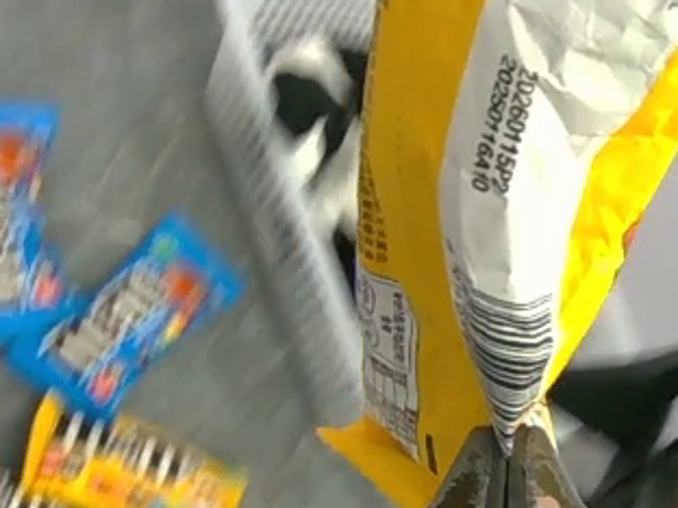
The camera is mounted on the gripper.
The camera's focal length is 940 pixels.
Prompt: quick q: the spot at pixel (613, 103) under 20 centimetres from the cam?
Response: Yes

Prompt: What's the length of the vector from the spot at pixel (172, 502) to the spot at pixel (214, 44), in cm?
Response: 33.6 centimetres

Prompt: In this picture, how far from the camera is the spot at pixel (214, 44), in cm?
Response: 71.1 centimetres

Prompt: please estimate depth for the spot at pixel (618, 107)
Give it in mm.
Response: 112 millimetres

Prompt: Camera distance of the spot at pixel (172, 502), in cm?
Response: 53.5 centimetres

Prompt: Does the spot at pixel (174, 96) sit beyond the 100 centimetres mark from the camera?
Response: No

